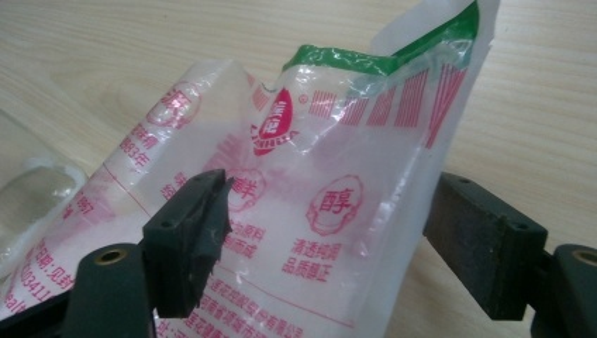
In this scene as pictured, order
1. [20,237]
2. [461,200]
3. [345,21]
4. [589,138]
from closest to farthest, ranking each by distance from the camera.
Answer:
[461,200], [589,138], [20,237], [345,21]

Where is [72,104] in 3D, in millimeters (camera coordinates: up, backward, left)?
(50, -237, 176)

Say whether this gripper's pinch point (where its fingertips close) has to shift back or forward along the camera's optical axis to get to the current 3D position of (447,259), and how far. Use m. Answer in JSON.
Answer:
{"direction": "back", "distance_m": 0.023}

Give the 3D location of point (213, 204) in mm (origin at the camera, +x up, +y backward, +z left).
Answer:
(-10, -84, 23)

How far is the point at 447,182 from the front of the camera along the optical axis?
89 mm

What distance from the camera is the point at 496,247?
0.228 ft

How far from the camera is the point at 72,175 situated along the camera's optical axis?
0.191m

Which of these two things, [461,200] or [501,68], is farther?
[501,68]

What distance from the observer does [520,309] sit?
7.0 cm

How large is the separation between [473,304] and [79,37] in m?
0.385

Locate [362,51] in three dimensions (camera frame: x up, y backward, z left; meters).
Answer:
(0.077, -0.201, -0.042)

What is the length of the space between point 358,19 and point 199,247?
8.17 inches

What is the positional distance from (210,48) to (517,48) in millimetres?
208

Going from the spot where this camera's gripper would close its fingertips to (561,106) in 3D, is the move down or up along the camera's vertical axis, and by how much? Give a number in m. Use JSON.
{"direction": "up", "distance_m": 0.037}

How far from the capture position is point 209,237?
8.0 cm

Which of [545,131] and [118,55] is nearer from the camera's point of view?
[545,131]

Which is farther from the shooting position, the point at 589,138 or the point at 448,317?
the point at 589,138

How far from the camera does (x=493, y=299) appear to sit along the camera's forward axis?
0.071 meters

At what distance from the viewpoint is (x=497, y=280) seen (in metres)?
0.070

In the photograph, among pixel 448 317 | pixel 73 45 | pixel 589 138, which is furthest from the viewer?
pixel 73 45

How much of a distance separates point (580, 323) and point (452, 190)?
41 millimetres

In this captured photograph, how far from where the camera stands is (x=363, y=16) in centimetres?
22.3

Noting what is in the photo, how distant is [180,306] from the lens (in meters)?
0.068

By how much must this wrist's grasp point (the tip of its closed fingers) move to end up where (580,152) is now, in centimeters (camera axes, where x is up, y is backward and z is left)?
(1.4, -2.2, -11.6)

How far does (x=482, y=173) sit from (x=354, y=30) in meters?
0.134

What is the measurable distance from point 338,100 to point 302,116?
20mm

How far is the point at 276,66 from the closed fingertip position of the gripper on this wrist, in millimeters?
126
